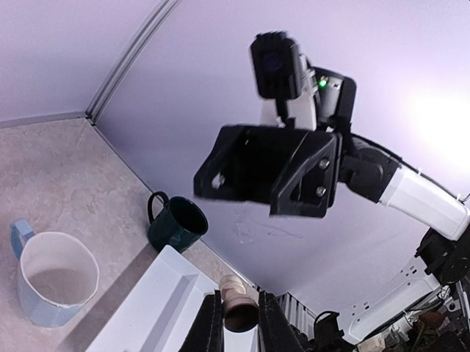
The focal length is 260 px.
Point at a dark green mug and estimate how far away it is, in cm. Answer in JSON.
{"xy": [173, 232], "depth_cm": 43.4}
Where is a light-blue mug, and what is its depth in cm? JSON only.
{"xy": [59, 270], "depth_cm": 24.3}
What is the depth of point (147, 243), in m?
0.453
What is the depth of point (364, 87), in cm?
49.5
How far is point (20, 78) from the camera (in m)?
0.346
